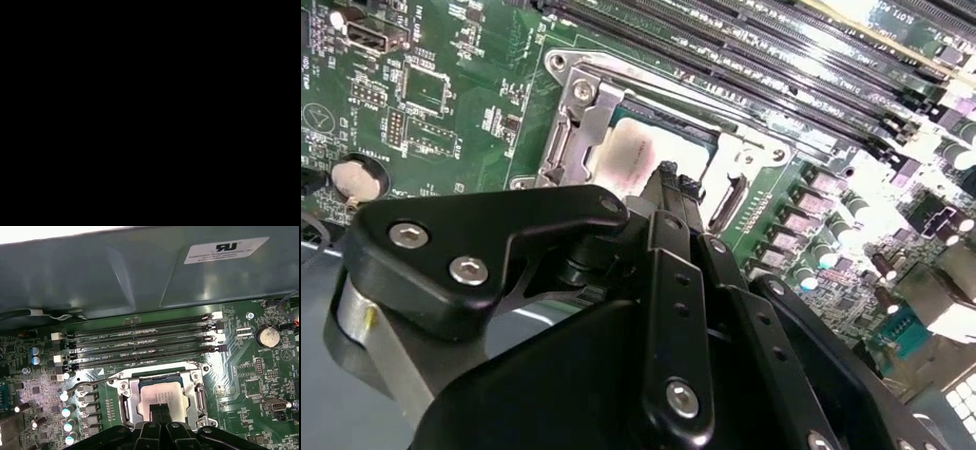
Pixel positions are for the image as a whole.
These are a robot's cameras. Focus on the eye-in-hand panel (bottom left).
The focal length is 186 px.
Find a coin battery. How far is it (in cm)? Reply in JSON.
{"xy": [268, 336], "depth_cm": 18.0}
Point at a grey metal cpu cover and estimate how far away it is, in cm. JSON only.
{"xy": [127, 402], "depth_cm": 17.7}
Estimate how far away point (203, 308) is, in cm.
18.4
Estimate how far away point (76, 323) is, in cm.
18.2
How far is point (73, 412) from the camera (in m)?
0.180
